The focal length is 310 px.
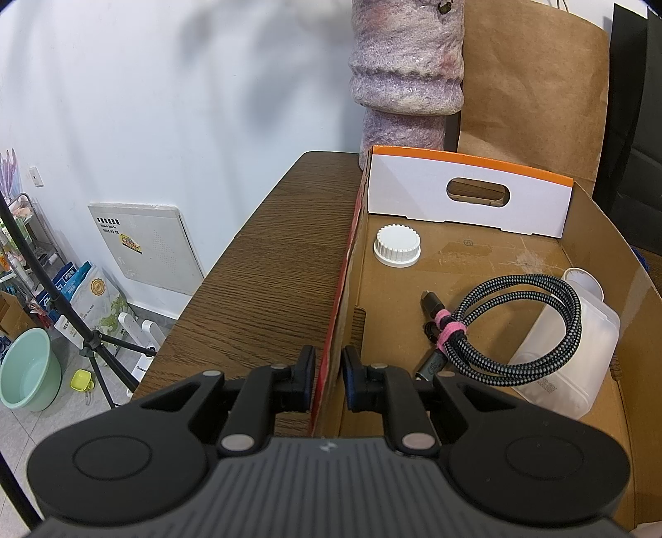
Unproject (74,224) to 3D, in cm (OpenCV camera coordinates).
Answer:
(-93.2, -19.1, 82.5)

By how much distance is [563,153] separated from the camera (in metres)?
0.277

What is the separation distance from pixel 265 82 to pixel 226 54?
0.086m

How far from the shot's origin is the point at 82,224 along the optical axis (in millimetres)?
807

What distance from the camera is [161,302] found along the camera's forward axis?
0.958 meters

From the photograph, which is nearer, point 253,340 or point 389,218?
point 253,340

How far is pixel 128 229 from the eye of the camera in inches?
28.90

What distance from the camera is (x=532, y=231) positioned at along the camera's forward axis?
0.896ft

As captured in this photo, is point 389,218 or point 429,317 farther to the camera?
point 389,218

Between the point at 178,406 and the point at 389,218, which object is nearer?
the point at 178,406

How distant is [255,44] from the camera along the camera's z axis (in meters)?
0.358

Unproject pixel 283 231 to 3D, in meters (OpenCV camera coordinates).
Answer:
(-0.046, -0.044, 0.297)

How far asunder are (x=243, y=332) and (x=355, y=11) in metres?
0.324

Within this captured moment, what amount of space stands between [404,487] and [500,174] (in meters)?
0.290

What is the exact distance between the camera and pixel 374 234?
11.03 inches

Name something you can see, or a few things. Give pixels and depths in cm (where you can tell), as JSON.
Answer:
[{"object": "white cap", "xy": [396, 244], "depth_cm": 24.5}, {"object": "clear plastic container", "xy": [579, 352]}, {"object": "coiled braided cable", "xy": [516, 326]}, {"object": "fuzzy purple vase", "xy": [406, 74], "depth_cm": 24.5}, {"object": "cardboard box", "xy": [331, 331]}]

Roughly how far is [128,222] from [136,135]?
0.284 meters

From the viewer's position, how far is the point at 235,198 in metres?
0.578
